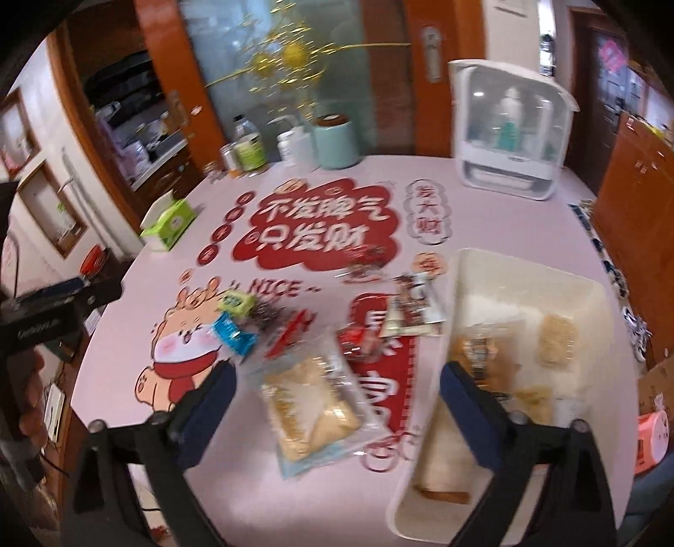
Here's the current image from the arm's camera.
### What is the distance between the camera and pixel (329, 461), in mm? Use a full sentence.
Pixel (329, 461) sits 247 mm from the camera.

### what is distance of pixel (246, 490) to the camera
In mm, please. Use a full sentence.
Pixel (246, 490) has a depth from the camera of 231 mm.

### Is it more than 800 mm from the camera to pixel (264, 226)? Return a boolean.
False

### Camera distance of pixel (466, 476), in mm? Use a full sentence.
From where the picture was taken, pixel (466, 476) is about 193 mm away.

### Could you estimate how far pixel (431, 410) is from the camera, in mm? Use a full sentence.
The distance between the lens and pixel (431, 410) is 195 mm.

